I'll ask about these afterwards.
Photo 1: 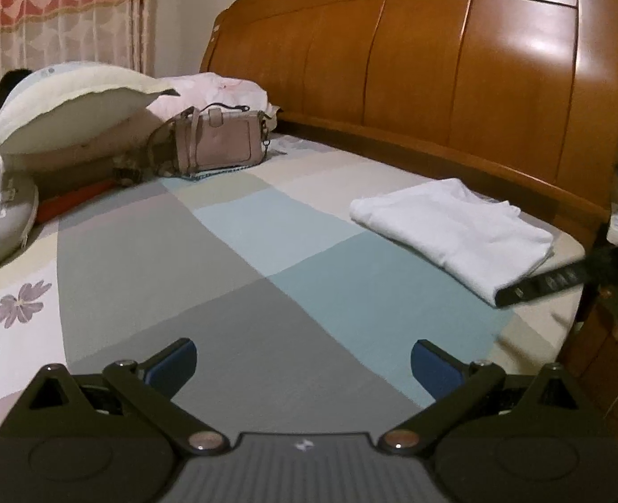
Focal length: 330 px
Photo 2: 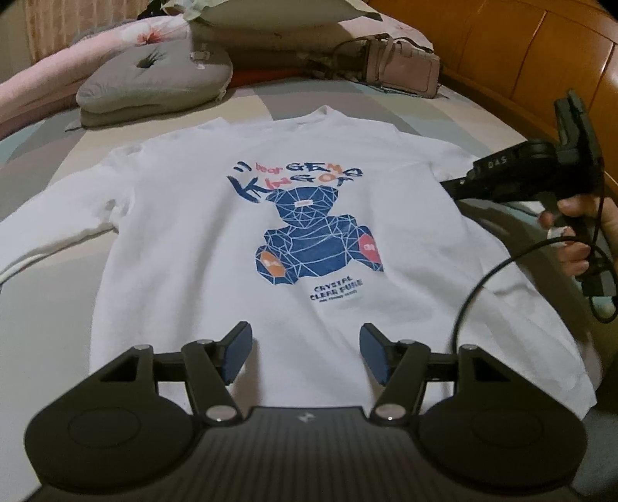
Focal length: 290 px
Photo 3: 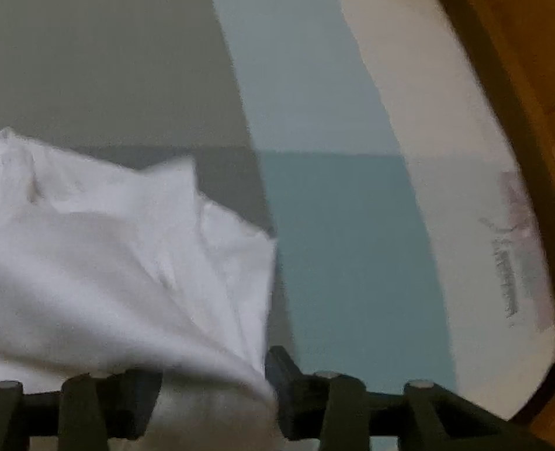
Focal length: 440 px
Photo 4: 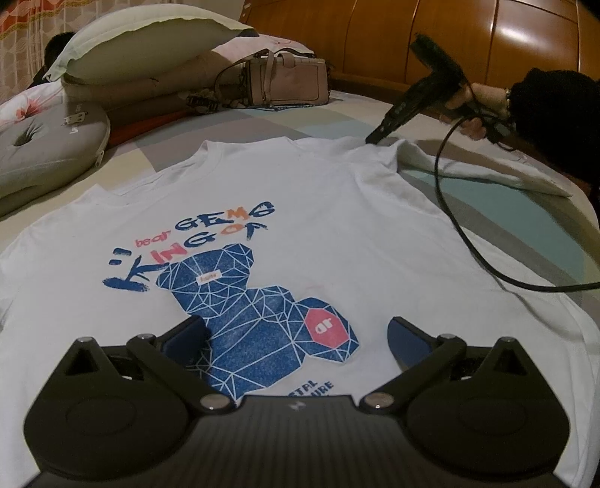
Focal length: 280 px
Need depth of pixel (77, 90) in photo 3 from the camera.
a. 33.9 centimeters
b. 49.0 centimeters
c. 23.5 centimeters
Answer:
c
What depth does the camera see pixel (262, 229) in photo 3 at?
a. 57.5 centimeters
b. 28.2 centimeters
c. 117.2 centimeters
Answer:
b
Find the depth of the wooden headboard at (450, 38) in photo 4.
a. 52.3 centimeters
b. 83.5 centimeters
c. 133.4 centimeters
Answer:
a
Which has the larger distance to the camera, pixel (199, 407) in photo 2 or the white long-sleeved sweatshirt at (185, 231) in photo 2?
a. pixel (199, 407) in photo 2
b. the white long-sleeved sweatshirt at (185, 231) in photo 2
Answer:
b
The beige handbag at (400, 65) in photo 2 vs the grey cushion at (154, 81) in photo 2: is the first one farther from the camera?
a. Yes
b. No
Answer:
a
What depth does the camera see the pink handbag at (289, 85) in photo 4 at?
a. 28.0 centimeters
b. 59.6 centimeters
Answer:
b
